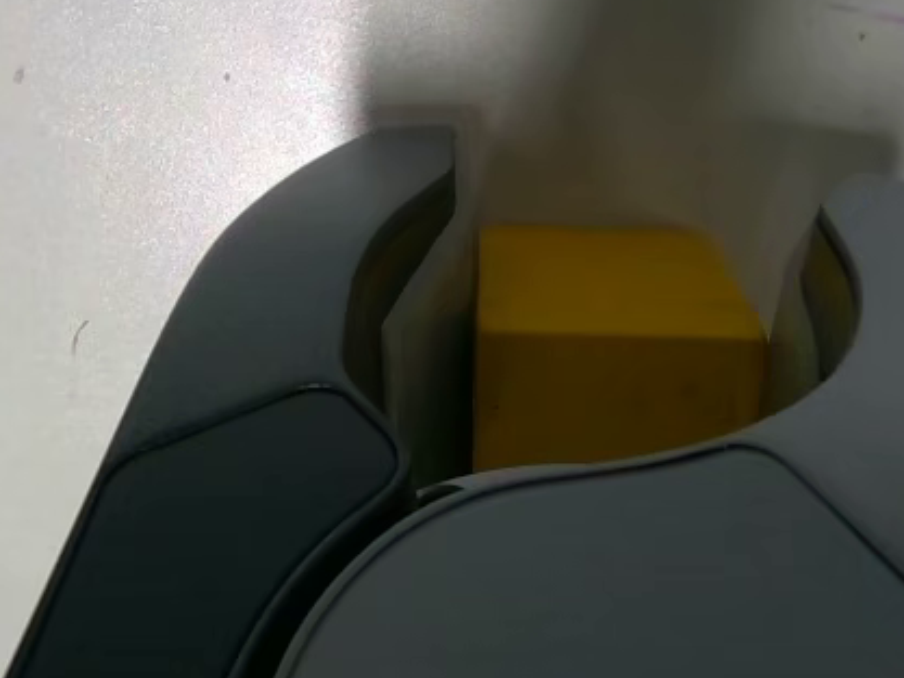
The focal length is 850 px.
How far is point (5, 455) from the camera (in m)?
0.175
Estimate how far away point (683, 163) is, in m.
0.145
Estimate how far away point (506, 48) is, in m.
0.139
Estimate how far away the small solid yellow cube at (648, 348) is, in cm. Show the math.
Physical size ~ 3.9 cm
Opposite edges: (475, 346), (764, 351)
Size in pixels = sqrt((764 - 475)**2 + (351 - 346)**2) = 289 px
Distance = focal length * physical size / size in pixels = 850 * 3.9 / 289 = 11.5 cm
